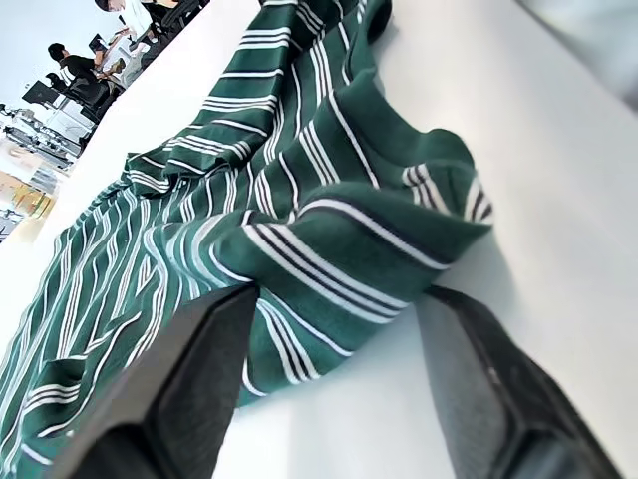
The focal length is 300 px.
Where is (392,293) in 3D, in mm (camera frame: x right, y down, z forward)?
(19, 10, 87)

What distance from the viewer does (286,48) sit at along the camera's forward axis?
0.217 meters

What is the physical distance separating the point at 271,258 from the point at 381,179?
6.2 centimetres

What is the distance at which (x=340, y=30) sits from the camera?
0.202m

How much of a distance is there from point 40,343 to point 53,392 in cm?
9.9

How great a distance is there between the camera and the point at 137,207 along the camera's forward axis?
0.923ft

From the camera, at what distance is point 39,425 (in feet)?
0.571

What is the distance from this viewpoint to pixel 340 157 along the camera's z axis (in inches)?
5.45

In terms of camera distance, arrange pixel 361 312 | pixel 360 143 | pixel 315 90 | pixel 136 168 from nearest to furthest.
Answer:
pixel 361 312 < pixel 360 143 < pixel 315 90 < pixel 136 168

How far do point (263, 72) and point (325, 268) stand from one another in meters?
0.200

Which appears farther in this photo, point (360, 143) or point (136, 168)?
point (136, 168)

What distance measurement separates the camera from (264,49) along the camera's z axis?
22.3 cm

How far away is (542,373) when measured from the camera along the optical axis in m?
0.058

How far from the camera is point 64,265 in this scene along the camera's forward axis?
12.25 inches

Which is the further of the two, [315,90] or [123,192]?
[123,192]

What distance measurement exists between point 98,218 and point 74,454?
356 millimetres

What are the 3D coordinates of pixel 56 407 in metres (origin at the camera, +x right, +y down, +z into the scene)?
(-0.163, 0.088, 0.180)

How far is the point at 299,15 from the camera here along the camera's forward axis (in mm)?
215

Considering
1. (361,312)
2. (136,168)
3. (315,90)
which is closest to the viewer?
(361,312)

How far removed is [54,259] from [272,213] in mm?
324

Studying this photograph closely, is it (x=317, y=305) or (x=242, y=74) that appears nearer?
(x=317, y=305)

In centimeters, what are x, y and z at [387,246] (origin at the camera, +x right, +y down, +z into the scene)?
(1.7, -0.4, 8.2)

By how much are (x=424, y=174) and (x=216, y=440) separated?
0.095 metres
